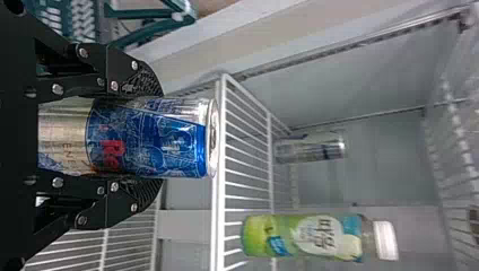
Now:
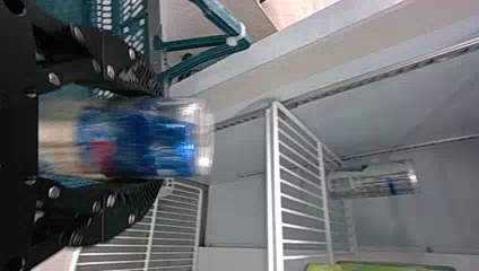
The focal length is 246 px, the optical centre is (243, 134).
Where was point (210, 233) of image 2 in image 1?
[171, 196]
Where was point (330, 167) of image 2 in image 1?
[279, 136]
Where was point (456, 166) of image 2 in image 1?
[382, 135]
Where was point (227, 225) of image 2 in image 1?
[186, 189]
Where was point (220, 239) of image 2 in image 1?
[178, 202]
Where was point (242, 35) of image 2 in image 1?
[187, 11]
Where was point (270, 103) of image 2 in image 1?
[220, 75]
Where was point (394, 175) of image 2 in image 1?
[327, 143]
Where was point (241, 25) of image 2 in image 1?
[186, 2]
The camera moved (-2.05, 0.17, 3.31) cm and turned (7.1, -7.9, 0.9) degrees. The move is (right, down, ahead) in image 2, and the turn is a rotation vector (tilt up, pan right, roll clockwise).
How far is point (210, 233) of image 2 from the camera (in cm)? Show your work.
Same point in image 1: (171, 196)
Lens distortion: small
Corrected for the turn = (171, 196) rotated by (-7.1, 7.9, -0.9) degrees = (206, 228)
Shift in y = 228 - 233 = -5 px, too small to triangulate
Depth ≈ 74.1 cm
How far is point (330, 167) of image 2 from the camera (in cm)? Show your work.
Same point in image 1: (279, 136)
Lens distortion: small
Corrected for the turn = (279, 136) rotated by (-7.1, 7.9, -0.9) degrees = (315, 166)
Shift in x = 315 - 330 = -15 px
Pixels from centre = 315 - 243 = 72 px
Depth = (focal length × move right - pixels from centre × move ahead) / shift = (246 × (-2.05) - 72 × 3.31) / (-15) = (-504.3 - 238.32) / (-15) = -742.62 / (-15) = 49.5 cm
